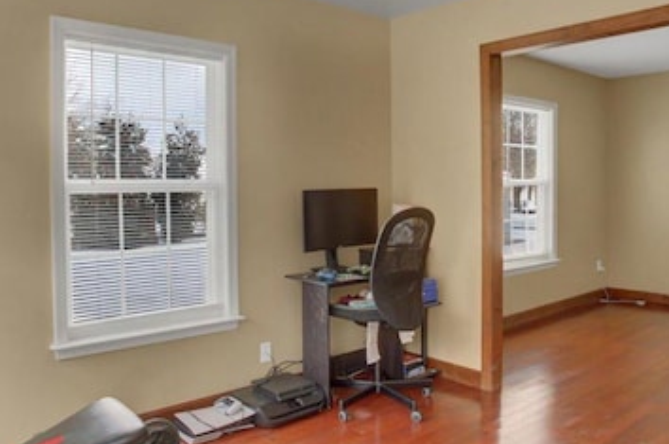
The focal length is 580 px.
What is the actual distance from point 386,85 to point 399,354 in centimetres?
203

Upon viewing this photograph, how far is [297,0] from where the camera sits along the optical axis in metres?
3.92

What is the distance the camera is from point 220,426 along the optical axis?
3.27 meters

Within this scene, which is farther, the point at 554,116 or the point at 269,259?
the point at 554,116

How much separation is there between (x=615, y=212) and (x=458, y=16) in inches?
158

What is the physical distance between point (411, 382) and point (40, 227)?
2388 millimetres

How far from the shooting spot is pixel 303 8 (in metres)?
3.95

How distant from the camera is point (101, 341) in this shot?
312cm

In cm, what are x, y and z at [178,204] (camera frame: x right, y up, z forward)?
(-93, 11, 350)

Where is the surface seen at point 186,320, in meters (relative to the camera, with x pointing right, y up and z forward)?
(-0.89, -0.58, 3.51)

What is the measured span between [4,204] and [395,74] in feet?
9.39

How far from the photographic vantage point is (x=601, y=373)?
14.0ft

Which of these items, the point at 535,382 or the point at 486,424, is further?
the point at 535,382

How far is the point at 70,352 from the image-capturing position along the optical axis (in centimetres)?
304

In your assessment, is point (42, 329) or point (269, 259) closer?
point (42, 329)

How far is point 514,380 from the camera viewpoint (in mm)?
4155

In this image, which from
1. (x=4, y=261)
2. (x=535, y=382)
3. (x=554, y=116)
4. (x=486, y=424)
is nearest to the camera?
(x=4, y=261)

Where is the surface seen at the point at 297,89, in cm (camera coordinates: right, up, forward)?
(-25, 91, 393)

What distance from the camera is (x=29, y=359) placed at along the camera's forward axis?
2939mm

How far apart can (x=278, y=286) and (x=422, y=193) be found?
1.30 metres

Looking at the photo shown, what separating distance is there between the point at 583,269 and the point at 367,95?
12.1ft

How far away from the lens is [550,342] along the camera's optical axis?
5.12 m

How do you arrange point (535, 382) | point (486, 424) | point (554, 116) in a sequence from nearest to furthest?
point (486, 424) → point (535, 382) → point (554, 116)
